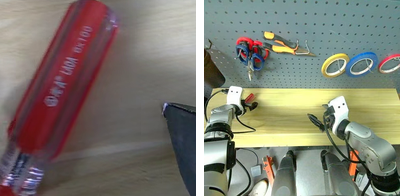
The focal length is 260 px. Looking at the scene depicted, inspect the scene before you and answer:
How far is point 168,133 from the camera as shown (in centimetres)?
11.5

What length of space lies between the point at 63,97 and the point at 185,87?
0.179 feet

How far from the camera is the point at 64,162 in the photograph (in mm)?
109

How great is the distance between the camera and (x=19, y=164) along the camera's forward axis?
0.310 feet

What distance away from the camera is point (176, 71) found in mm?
119

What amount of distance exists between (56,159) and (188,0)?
0.312 ft

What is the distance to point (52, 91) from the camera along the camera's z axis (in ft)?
0.32

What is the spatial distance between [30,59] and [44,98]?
29mm

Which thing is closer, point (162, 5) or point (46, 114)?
point (46, 114)

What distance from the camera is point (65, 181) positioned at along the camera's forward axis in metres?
0.11

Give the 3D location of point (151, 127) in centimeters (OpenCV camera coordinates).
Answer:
(2.2, 1.2, 11.3)

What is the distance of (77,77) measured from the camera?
10.0 centimetres

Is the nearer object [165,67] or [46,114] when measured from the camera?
[46,114]

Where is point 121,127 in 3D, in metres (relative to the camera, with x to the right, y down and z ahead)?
(0.010, 0.013, 0.112)

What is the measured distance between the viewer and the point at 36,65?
0.383 feet

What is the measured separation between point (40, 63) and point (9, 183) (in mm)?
49

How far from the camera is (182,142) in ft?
0.31

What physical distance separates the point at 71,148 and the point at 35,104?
2.7cm

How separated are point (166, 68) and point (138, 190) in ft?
0.17

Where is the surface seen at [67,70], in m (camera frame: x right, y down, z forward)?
(-0.012, -0.010, 0.099)
